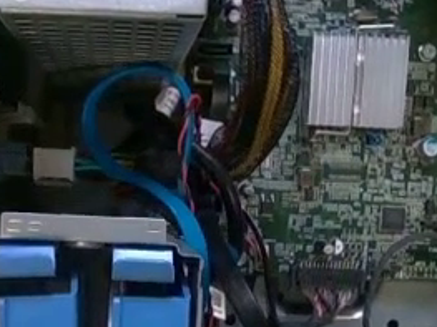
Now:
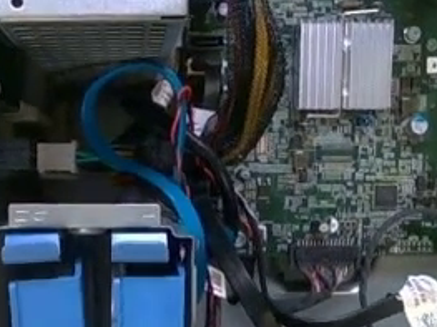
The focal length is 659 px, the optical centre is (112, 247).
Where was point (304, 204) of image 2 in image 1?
[309, 224]
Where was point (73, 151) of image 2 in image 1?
[72, 158]
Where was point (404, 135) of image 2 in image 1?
[415, 156]
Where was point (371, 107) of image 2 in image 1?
[382, 125]
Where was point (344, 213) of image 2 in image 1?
[350, 234]
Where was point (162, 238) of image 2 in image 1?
[167, 256]
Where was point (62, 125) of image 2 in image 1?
[59, 129]
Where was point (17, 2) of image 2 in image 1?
out of view
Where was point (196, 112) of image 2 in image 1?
[204, 122]
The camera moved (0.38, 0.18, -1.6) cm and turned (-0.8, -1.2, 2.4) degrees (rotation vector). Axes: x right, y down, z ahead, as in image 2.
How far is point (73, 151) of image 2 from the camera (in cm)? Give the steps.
Match in image 1: (72, 158)
Lens distortion: small
Corrected for the turn = (72, 158) rotated by (0.8, 1.2, -2.4) degrees = (82, 150)
Disparity in x = 82 - 73 = 9 px, too small to triangulate
Depth by eye ≈ 24.3 cm
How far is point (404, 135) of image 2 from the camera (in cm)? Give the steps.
Match in image 1: (415, 156)
Lens distortion: small
Corrected for the turn = (415, 156) rotated by (0.8, 1.2, -2.4) degrees = (428, 133)
Disparity in x = 428 - 404 = 24 px
Pixels from centre = 428 - 112 = 316 px
Depth = (focal length × move right - pixels from centre × move ahead) / disparity = (659 × 0.38 - 316 × (-1.6)) / 24 = (250.42 - (-505.6)) / 24 = 756.02 / 24 = 31.5 cm
